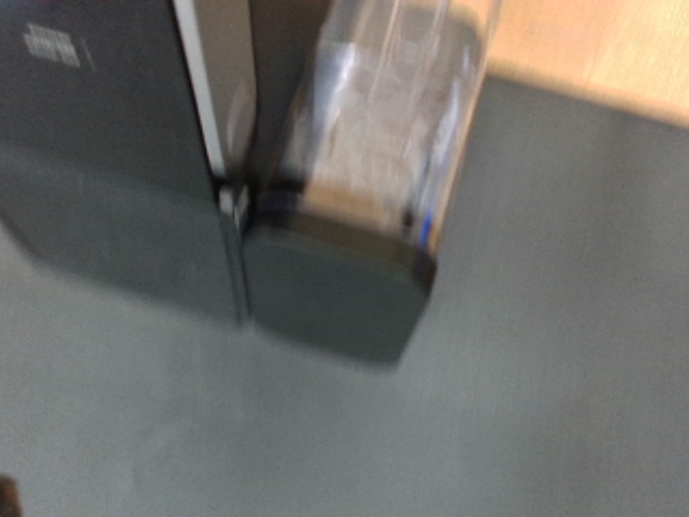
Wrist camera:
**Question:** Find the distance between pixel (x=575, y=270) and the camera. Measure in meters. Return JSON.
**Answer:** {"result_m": 0.490}

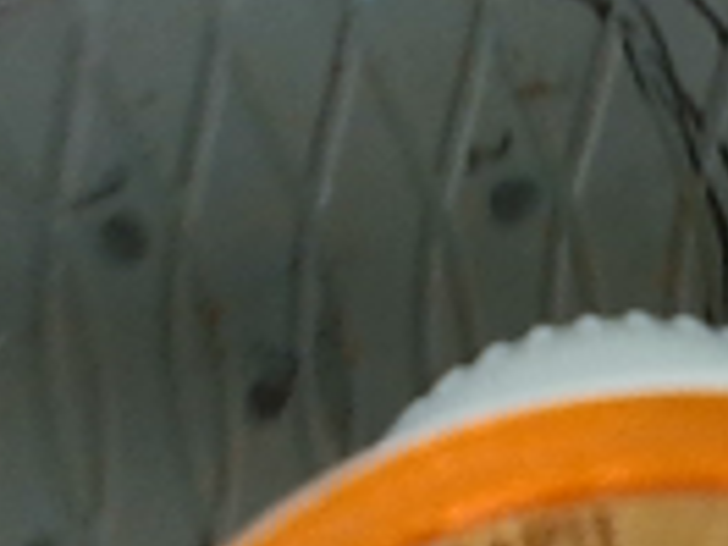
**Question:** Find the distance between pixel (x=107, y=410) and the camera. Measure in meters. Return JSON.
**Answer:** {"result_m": 0.137}

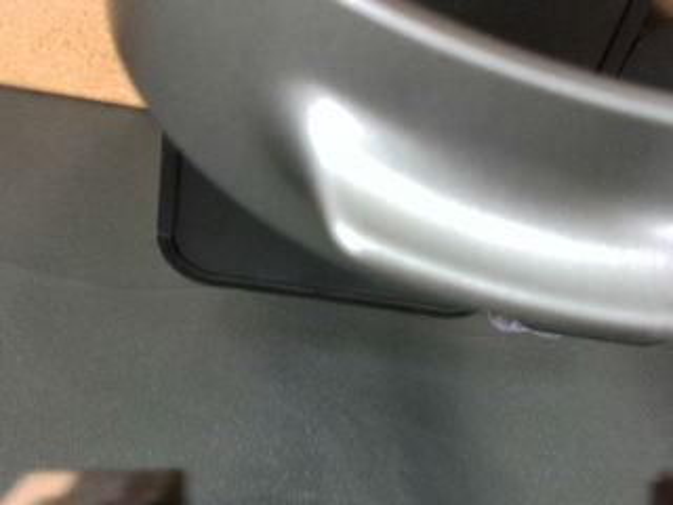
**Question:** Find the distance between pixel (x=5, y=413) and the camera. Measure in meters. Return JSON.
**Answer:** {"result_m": 0.277}

